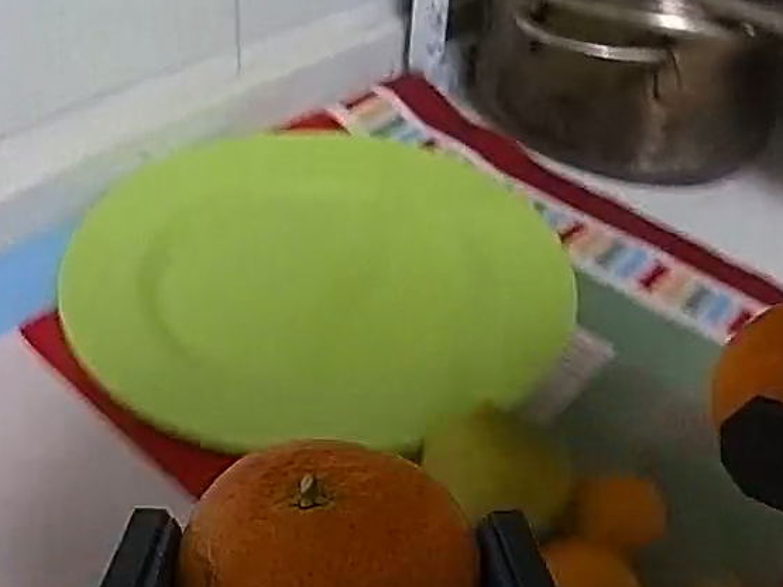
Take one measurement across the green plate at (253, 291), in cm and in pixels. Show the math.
Physical size: about 22.0 cm
Opposite edges: (58, 294), (574, 289)
Size in the image = sqrt((574 - 58)^2 + (294 - 289)^2) = 516 px
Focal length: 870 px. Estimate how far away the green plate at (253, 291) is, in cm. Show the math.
Distance = focal length * physical size / size in the image = 870 * 22.0 / 516 = 37.1 cm
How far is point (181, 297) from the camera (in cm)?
37.3
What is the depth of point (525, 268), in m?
0.379
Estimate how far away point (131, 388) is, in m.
0.311
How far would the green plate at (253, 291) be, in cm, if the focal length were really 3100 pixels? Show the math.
Distance = focal length * physical size / size in the image = 3100 * 22.0 / 516 = 132.2 cm
